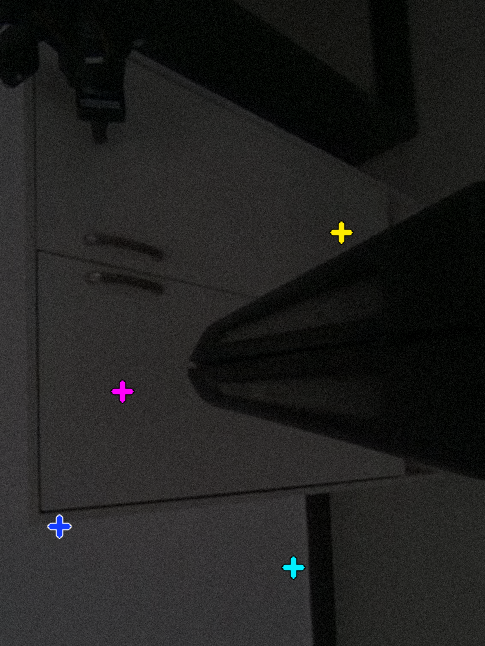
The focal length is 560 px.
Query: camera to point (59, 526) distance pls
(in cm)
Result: 73.3 cm
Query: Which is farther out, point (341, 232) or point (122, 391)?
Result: point (341, 232)
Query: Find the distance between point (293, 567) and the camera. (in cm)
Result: 102.0 cm
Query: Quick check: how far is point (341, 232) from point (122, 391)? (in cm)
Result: 46.7 cm
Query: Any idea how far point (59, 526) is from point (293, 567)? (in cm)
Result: 49.1 cm
